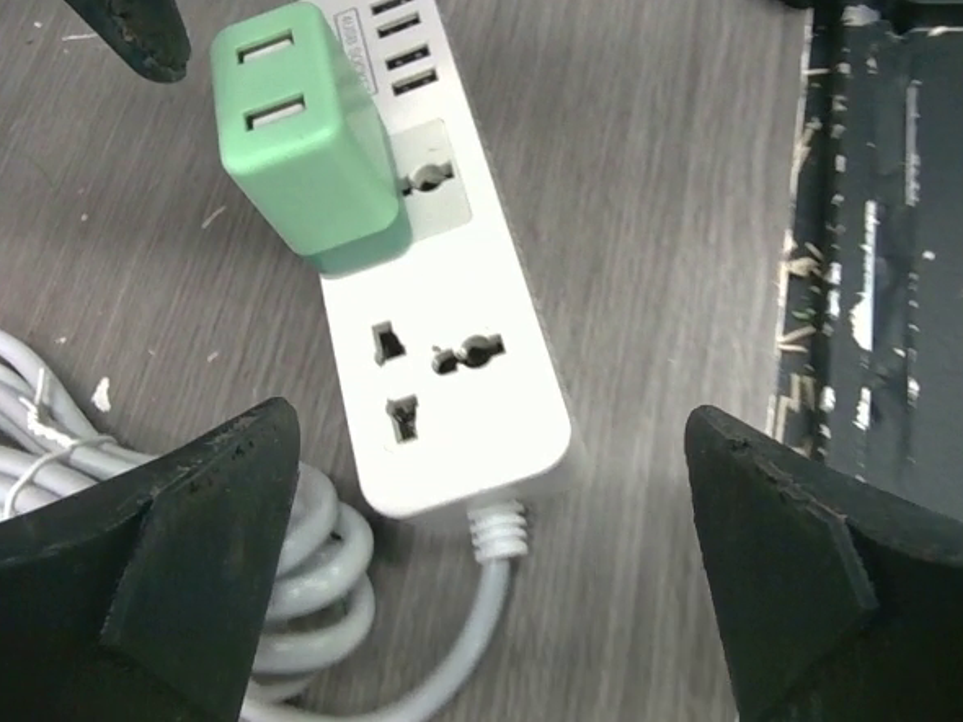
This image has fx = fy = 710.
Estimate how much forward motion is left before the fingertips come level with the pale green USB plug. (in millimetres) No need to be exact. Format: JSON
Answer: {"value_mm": 32}
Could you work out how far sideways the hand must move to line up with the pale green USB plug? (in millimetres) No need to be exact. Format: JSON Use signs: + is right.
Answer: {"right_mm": -36}
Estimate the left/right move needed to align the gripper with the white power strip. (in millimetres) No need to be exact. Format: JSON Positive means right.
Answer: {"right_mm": -7}
